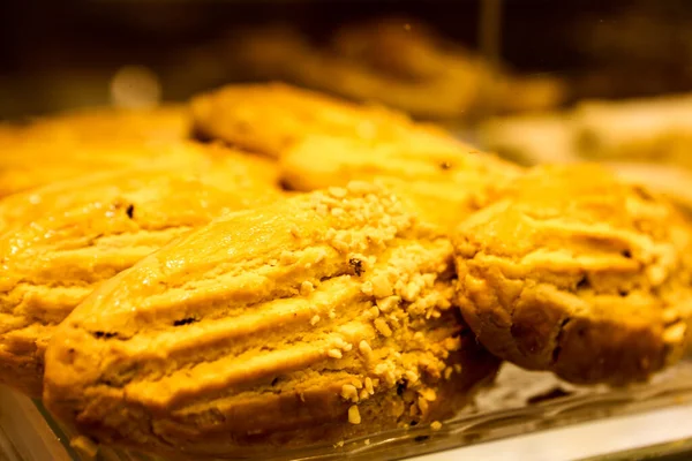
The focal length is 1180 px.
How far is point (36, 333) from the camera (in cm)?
24.9
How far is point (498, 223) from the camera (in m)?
0.264
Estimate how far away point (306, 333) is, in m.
0.243
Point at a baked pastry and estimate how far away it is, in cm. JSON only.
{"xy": [272, 332], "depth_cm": 24.0}
